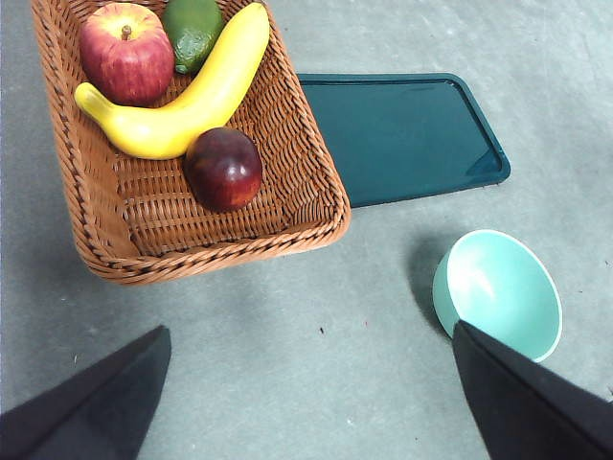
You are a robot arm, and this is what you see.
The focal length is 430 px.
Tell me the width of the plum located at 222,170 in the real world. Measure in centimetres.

around 5.8 centimetres

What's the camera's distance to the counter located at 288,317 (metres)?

around 0.359 metres

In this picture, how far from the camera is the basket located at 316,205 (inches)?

around 14.3 inches

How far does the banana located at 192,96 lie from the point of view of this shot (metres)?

around 0.352 metres

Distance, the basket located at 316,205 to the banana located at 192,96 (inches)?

around 5.2 inches

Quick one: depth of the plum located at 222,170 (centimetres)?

around 31.9 centimetres

